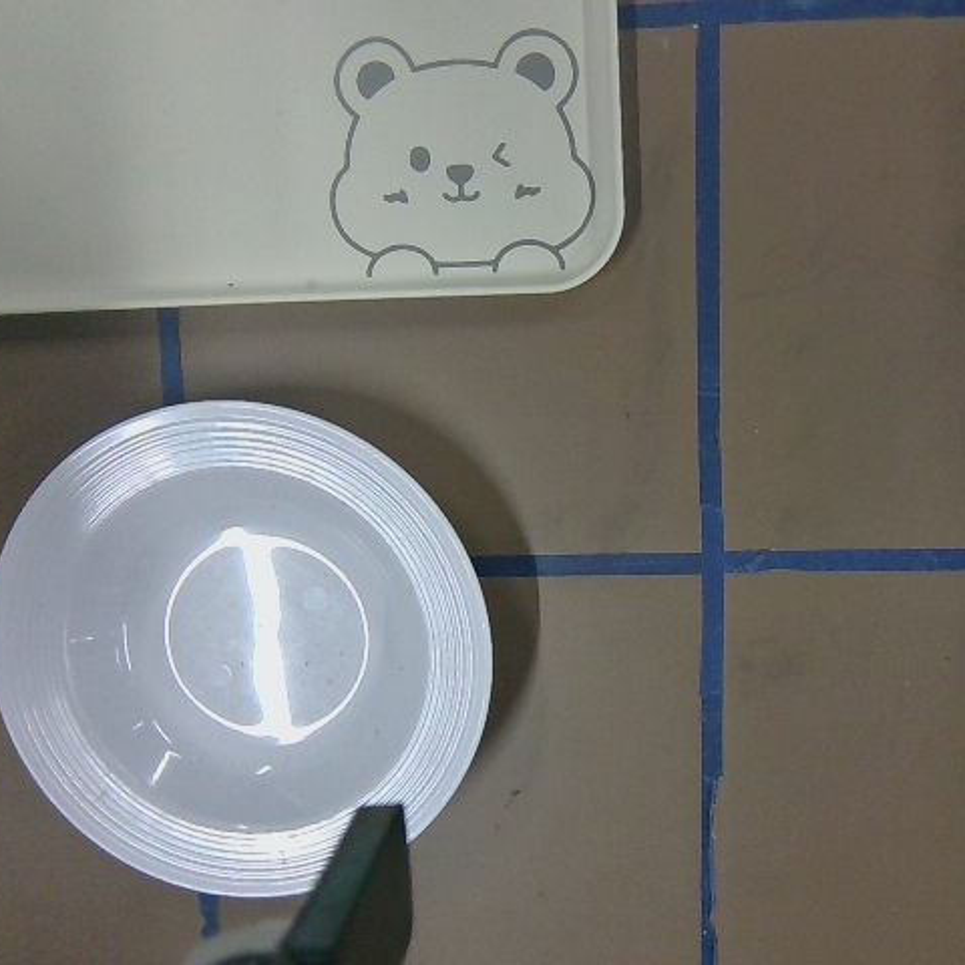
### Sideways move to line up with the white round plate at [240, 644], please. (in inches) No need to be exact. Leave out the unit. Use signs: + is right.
-7

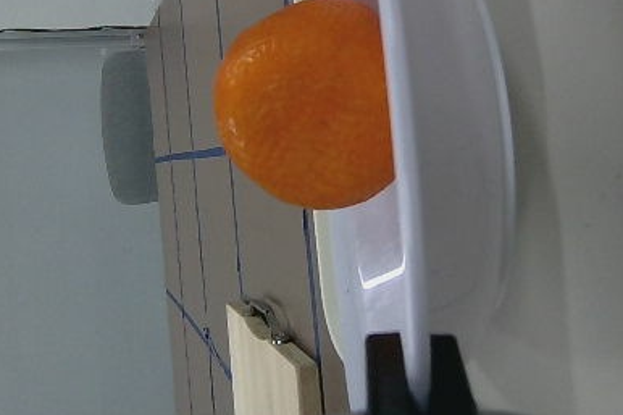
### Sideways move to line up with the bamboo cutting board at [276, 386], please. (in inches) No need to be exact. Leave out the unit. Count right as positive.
-3

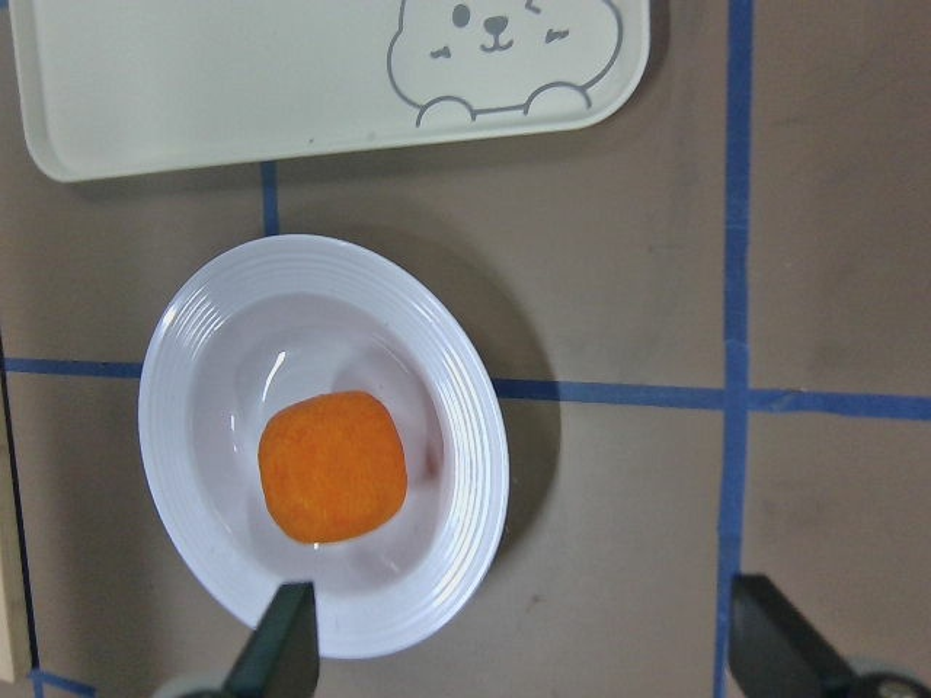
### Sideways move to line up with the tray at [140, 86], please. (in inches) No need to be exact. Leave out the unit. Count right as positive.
-8

